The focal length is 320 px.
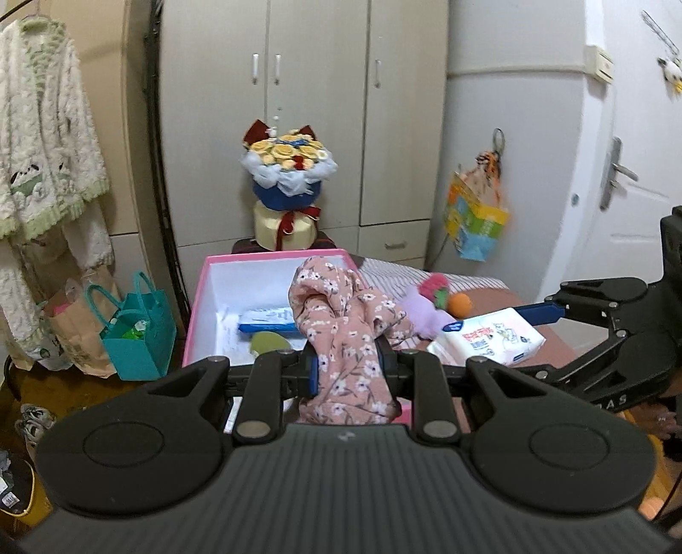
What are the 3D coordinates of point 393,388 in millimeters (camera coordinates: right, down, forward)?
(17, 43, 102)

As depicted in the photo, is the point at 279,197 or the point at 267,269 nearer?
the point at 267,269

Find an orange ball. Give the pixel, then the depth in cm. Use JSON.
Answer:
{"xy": [460, 305], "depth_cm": 50.8}

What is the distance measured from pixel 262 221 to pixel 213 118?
0.39 m

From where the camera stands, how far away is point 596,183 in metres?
0.67

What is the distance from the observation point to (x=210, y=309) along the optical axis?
0.42 meters

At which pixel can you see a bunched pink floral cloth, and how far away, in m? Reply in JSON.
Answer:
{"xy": [341, 324], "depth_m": 0.127}

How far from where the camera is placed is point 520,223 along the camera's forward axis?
0.87 meters

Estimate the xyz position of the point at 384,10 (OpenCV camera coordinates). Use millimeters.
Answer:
(148, -915, 879)

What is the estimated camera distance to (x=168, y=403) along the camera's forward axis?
2.45 inches

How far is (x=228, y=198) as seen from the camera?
1035mm

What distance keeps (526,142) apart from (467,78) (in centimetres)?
42.3

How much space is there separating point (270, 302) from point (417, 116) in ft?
3.23

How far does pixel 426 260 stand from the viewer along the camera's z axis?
1.51 meters

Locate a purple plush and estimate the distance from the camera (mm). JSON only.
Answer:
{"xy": [422, 311], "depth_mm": 472}

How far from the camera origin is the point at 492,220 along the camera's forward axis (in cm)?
89.5

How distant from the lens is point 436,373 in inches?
3.43

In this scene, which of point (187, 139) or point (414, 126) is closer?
point (187, 139)

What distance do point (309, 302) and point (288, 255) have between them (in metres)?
0.32

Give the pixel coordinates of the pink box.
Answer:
(200, 307)

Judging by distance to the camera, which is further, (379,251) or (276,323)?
(379,251)
